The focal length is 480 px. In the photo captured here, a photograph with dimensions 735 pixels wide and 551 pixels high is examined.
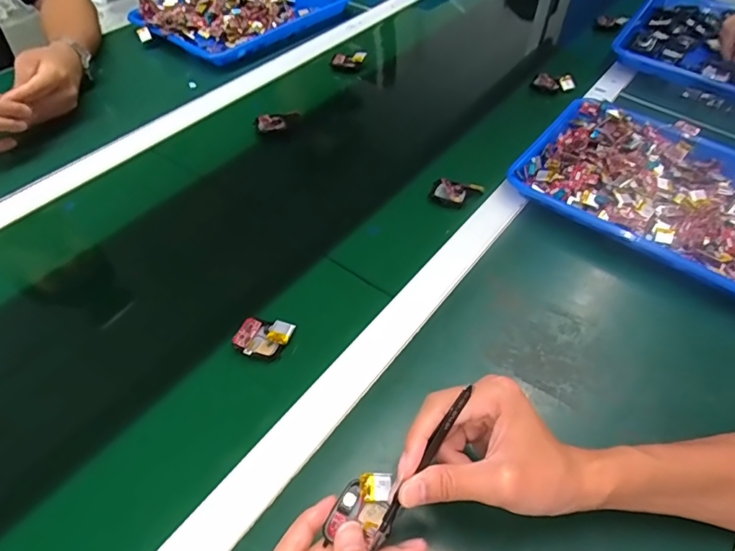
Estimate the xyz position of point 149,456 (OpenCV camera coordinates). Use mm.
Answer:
(-167, 139, 370)

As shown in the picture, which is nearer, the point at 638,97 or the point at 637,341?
the point at 637,341

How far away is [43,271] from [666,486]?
115.2 cm

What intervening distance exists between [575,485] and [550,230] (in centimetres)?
34.1

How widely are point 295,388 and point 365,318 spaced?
0.326 feet

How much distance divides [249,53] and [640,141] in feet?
1.98

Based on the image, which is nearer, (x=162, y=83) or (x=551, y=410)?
(x=551, y=410)

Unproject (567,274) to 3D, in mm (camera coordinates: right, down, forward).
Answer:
(221, -1, 515)

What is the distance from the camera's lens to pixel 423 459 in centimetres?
29.2

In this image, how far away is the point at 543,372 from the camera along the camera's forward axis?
42.7cm

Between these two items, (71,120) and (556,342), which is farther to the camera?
(71,120)

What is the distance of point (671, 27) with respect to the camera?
2.743 feet

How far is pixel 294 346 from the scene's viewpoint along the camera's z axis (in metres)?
0.45

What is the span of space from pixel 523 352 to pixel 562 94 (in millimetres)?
486

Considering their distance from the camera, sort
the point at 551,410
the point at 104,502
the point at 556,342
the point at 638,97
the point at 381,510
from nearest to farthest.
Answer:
1. the point at 381,510
2. the point at 104,502
3. the point at 551,410
4. the point at 556,342
5. the point at 638,97

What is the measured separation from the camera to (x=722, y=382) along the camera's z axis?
0.41 m

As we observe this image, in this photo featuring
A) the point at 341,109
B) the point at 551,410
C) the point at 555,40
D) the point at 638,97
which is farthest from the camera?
the point at 555,40

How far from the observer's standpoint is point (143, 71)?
0.77 m

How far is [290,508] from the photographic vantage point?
35.3 cm

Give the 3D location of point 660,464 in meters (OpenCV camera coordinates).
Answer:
(0.198, 0.127, 0.305)

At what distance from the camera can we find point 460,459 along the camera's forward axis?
0.31m

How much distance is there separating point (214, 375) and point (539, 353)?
0.30 m

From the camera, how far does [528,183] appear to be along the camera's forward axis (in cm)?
56.4
